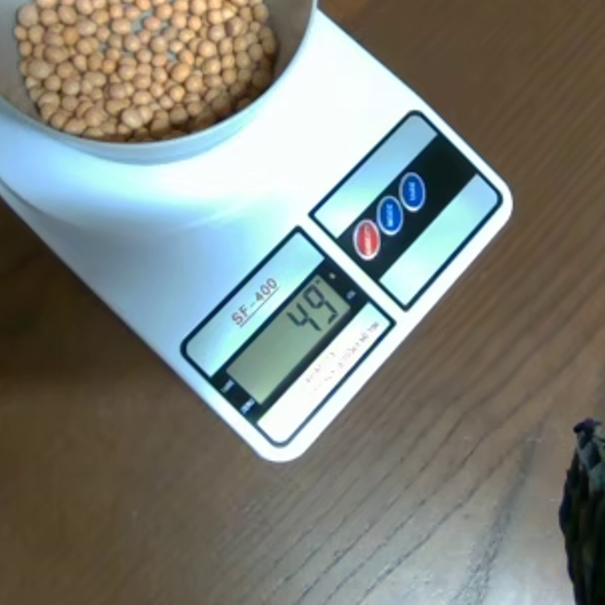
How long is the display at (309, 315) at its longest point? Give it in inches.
2.0 inches.
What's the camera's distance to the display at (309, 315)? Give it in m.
0.255 meters.
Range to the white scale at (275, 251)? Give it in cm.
25.7 centimeters.
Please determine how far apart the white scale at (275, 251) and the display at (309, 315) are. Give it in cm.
2.8 centimeters.
